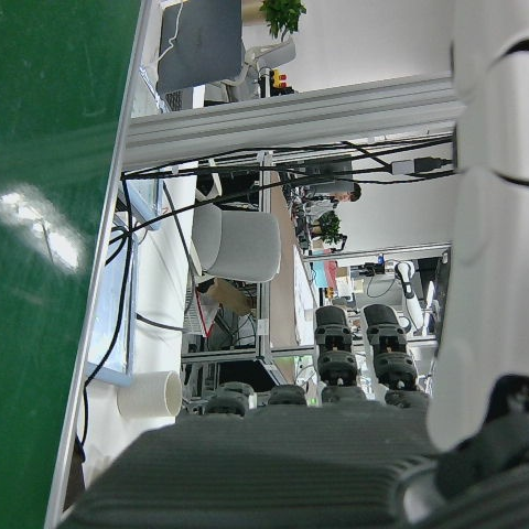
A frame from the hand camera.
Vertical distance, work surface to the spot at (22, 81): 0 mm
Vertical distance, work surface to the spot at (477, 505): 197 mm
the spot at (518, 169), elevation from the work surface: 210 mm
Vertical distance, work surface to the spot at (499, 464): 201 mm
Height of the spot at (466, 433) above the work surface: 199 mm
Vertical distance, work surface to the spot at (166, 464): 150 mm
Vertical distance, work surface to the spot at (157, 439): 145 mm
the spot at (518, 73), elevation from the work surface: 214 mm
